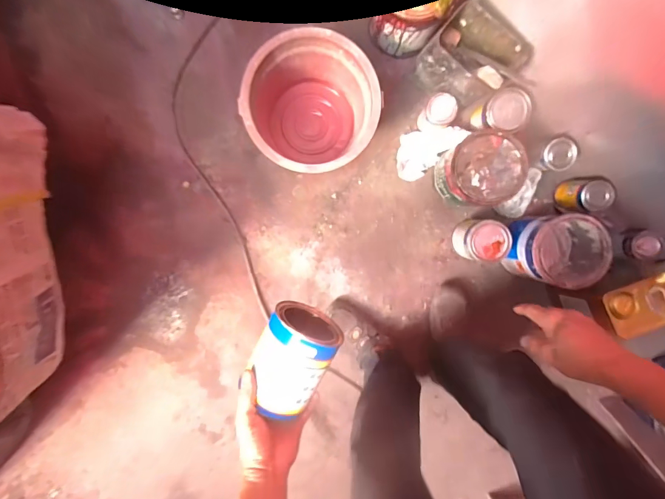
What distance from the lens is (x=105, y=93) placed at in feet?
3.123

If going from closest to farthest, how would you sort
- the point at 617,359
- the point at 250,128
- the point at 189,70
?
1. the point at 617,359
2. the point at 250,128
3. the point at 189,70

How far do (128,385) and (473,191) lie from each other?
3.348ft

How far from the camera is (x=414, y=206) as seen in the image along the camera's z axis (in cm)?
102.9

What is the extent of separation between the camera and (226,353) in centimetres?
100.6

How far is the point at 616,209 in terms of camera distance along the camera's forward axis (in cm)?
94.1

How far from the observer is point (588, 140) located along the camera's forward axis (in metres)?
0.867

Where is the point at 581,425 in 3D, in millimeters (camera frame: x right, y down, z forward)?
(336, 238, 505)

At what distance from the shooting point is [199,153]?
97.4 cm

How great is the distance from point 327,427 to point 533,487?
633 millimetres

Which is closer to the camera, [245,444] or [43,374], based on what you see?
[245,444]

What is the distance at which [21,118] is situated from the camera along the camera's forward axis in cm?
66.6

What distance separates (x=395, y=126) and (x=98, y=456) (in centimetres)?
121.2

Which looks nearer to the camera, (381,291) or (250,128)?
(250,128)

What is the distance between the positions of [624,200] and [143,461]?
145.0 centimetres

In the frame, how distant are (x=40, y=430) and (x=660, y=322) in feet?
5.141

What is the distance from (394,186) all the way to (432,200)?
0.110 metres

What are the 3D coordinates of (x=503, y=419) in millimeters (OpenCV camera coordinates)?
(264, 263, 579)

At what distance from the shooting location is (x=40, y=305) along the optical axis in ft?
2.476

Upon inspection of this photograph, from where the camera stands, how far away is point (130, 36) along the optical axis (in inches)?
35.96

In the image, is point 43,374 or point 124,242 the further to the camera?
point 124,242

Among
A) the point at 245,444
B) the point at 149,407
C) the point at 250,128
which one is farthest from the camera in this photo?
the point at 149,407

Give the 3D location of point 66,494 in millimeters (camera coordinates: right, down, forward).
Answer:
(-747, 688, 1050)
